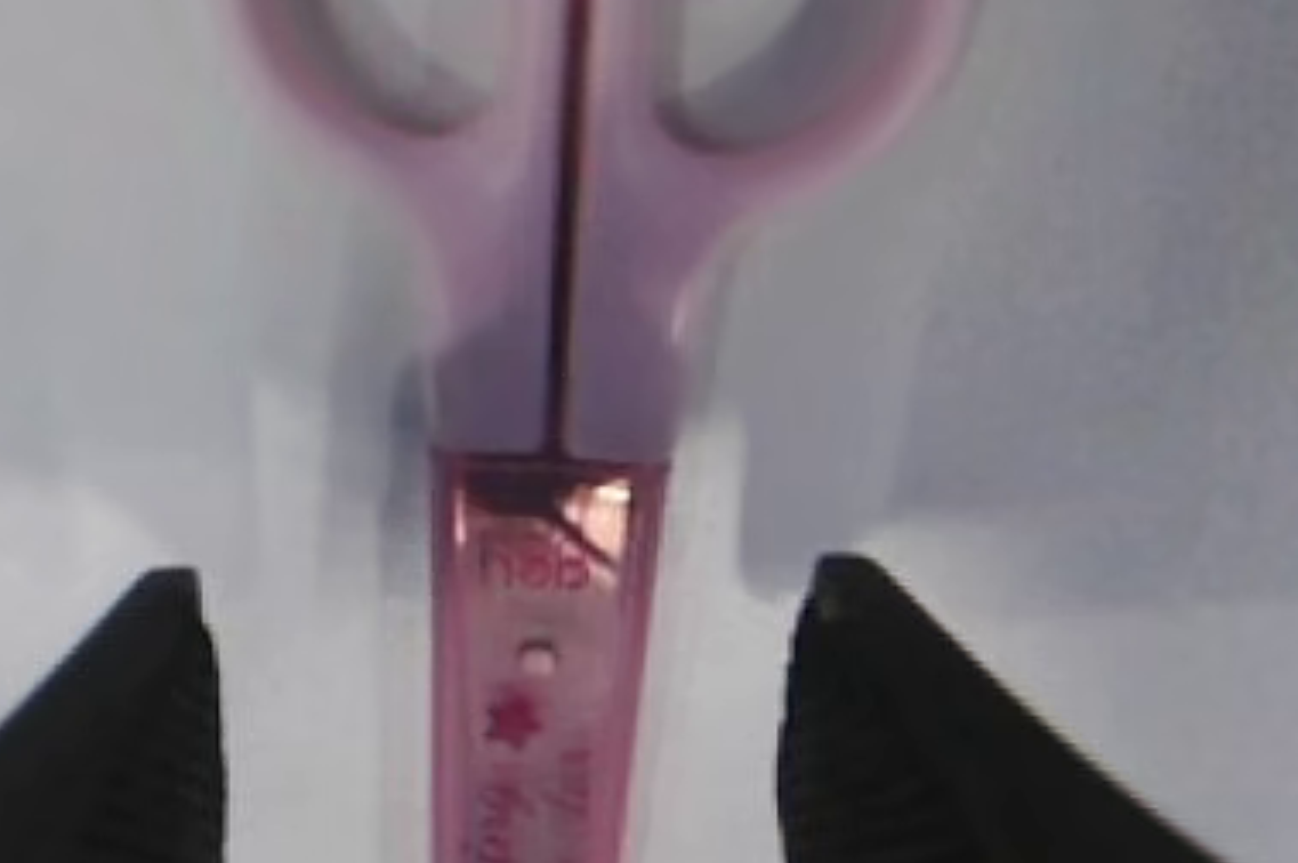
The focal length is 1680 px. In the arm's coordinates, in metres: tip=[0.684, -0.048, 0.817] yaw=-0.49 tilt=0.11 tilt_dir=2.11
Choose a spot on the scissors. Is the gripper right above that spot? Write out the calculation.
Scissors: pixel (566, 529)
Going straight down, the gripper lands at: (501, 532)
Offset right in the picture ≈ 0.004 m
Offset up in the picture ≈ 0.000 m
Picture right, in the arm's axes = (cos(yaw), sin(yaw)) = (cos(-0.49), sin(-0.49)) = (0.882, -0.471)
Picture up, in the arm's axes = (-sin(yaw), cos(yaw)) = (0.471, 0.882)
Move = offset right · picture right + offset up · picture up = 0.004 · (0.882, -0.471) + 0.000 · (0.471, 0.882) = (0.004, -0.002) m
Target = tip + move = (0.684, -0.048) + (0.004, -0.002) = (0.688, -0.050) m
Distance to move = √(0.004² + (-0.002)²) = 0.004 m
Lined up (within 0.02 m)? 0.004 < 0.02, so yes
